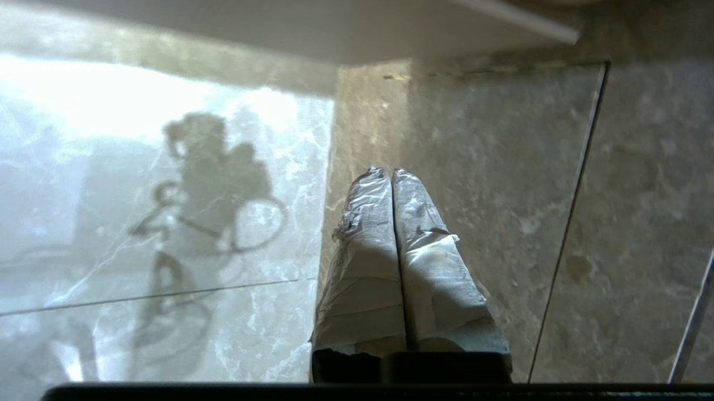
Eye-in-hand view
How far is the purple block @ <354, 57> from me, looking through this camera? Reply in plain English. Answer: I can't spot any purple block.
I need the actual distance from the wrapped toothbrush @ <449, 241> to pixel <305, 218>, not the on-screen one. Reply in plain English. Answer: I'd need a view that shows the wrapped toothbrush, and this one doesn't.
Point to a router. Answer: This photo doesn't show any router.
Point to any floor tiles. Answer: <167, 223>
